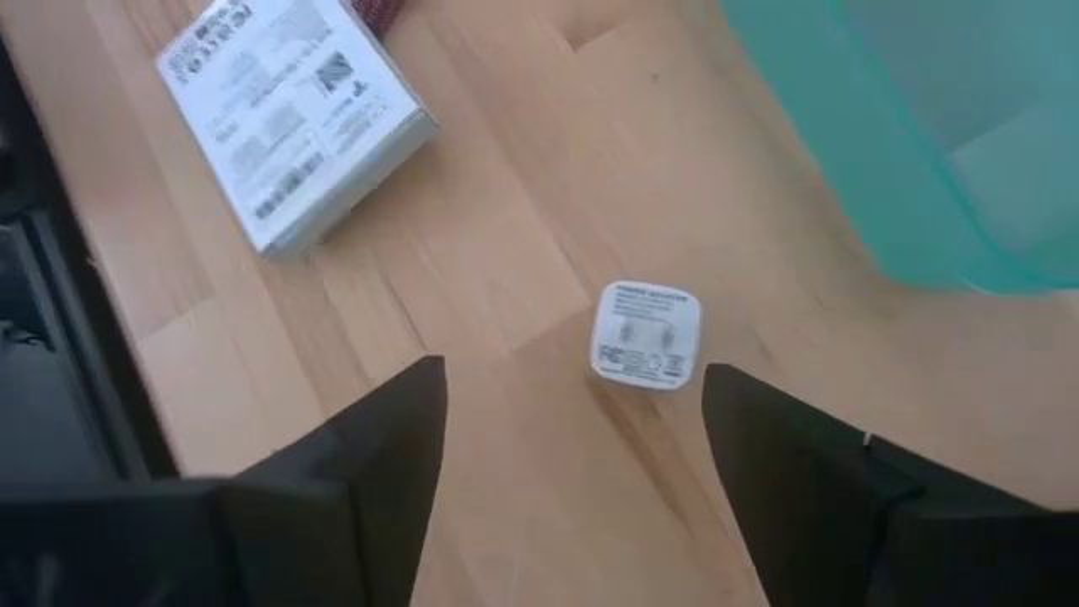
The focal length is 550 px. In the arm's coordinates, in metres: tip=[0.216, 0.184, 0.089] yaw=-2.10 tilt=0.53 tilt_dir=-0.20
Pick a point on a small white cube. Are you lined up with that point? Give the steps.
Small white cube: at (644, 336)
Spot straight below the gripper: (616, 390)
Gap right in the picture ~ 0.011 m
Gap up in the picture ~ 0.017 m
Picture right, in the arm's axes = (cos(yaw), sin(yaw)) = (cos(-2.10), sin(-2.10)) = (-0.505, -0.863)
Picture up, in the arm's axes = (-sin(yaw), cos(yaw)) = (0.863, -0.505)
Move = gap right * picture right + gap up * picture up = 0.011 * (-0.505, -0.863) + 0.017 * (0.863, -0.505) = (0.009, -0.018) m
Goal = tip + move = (0.216, 0.184) + (0.009, -0.018) = (0.225, 0.166) m
Length of the move = sqrt(0.009**2 + (-0.018)**2) = 0.02012 m
Lined up (within 0.02 m)? 0.02012 >= 0.02, so no
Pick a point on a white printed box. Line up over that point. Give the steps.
White printed box: at (287, 110)
Spot straight below the gripper: (616, 390)
Gap right in the picture ~ -0.126 m
Gap up in the picture ~ 0.108 m
Picture right, in the arm's axes = (cos(yaw), sin(yaw)) = (cos(-2.10), sin(-2.10)) = (-0.505, -0.863)
Picture up, in the arm's axes = (-sin(yaw), cos(yaw)) = (0.863, -0.505)
Move = gap right * picture right + gap up * picture up = -0.126 * (-0.505, -0.863) + 0.108 * (0.863, -0.505) = (0.157, 0.054) m
Goal = tip + move = (0.216, 0.184) + (0.157, 0.054) = (0.373, 0.238) m
Length of the move = sqrt(0.157**2 + 0.054**2) = 0.166 m
Lined up before moving (within 0.02 m)? 0.166 >= 0.02, so no
